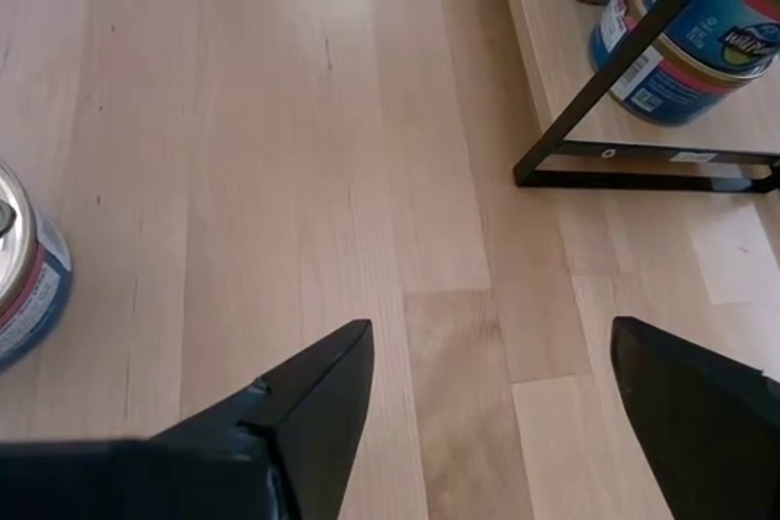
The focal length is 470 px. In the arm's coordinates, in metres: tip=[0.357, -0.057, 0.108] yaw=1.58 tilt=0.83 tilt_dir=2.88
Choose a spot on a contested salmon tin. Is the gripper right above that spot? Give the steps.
Contested salmon tin: at (26, 250)
Spot straight below the gripper: (399, 404)
Offset right in the image ≈ -0.132 m
Offset up in the image ≈ 0.036 m
Image right, in the arm's axes = (cos(yaw), sin(yaw)) = (cos(1.58), sin(1.58)) = (-0.009, 1.000)
Image up, in the arm's axes = (-sin(yaw), cos(yaw)) = (-1.000, -0.009)
Move = offset right × image right + offset up × image up = -0.132 × (-0.009, 1.000) + 0.036 × (-1.000, -0.009) = (-0.035, -0.132) m
New position = tip + move = (0.357, -0.057) + (-0.035, -0.132) = (0.322, -0.189) m
Distance to move = √((-0.035)² + (-0.132)²) = 0.137 m
Lined up (within 0.02 m)? 0.137 ≥ 0.02, so no
